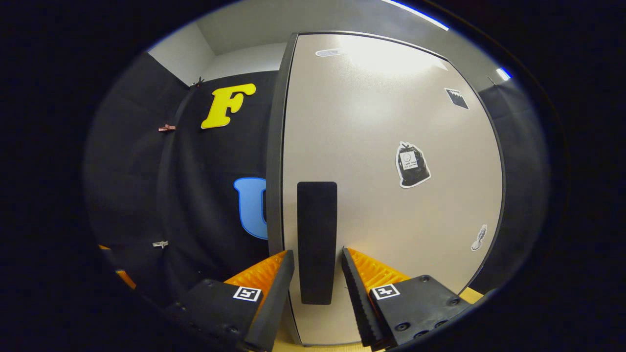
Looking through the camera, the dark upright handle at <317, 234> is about 127 millimeters away.
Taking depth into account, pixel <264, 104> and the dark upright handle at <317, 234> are 722 millimeters apart.
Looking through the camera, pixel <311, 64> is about 164 millimeters away.
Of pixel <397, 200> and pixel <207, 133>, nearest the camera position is pixel <397, 200>.
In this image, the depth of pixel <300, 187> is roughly 137 millimeters.
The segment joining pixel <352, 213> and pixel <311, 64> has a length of 228 millimeters.
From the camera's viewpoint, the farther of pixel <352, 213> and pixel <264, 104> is pixel <264, 104>.
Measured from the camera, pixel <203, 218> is 562 millimeters away.
